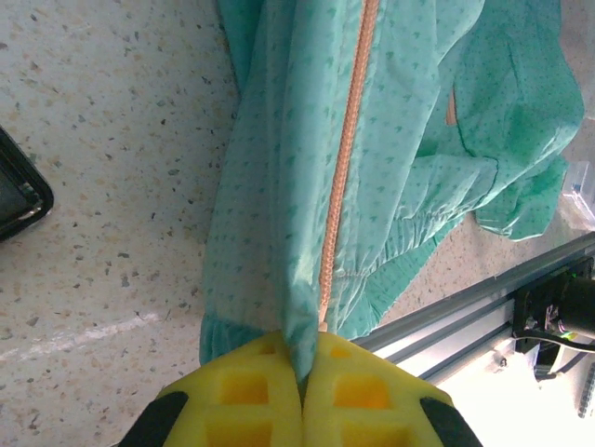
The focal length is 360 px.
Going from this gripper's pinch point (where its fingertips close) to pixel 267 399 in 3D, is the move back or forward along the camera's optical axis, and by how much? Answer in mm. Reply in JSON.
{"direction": "back", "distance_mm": 27}

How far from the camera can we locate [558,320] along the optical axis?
391mm

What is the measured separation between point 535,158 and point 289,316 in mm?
233

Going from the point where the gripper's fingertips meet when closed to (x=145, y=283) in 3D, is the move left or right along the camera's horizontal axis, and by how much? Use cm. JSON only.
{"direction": "left", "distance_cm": 6.3}

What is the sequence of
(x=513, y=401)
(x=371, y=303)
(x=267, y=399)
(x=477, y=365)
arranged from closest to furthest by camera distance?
(x=267, y=399) < (x=371, y=303) < (x=477, y=365) < (x=513, y=401)

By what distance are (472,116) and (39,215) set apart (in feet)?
0.84

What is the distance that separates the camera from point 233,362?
2.95 inches

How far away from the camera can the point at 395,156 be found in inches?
4.78

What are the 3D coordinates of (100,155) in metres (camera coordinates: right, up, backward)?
(-0.072, 0.025, -0.132)

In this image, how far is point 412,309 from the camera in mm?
259

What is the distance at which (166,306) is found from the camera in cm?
15.4

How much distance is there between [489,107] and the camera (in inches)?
9.93

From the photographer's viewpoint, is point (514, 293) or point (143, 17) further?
point (514, 293)

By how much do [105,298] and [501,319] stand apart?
0.35m

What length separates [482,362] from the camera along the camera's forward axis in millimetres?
333

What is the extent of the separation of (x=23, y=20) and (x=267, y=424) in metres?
0.14

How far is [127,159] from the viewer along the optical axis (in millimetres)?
138

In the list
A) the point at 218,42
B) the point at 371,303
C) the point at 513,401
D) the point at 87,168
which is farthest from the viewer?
the point at 513,401

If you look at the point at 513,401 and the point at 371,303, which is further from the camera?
the point at 513,401

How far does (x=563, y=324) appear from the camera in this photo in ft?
1.28

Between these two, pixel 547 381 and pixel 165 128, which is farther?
pixel 547 381

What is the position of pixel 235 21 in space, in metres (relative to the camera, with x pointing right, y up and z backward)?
(-0.026, 0.084, -0.151)

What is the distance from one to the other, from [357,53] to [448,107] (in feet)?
0.59

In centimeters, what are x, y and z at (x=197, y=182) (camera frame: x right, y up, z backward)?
(-4.3, 1.7, -15.5)

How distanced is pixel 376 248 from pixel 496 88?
207 mm

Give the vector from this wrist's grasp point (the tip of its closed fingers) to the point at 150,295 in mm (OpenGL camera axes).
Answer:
(-62, 4, -56)

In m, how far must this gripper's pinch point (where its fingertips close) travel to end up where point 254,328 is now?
0.02
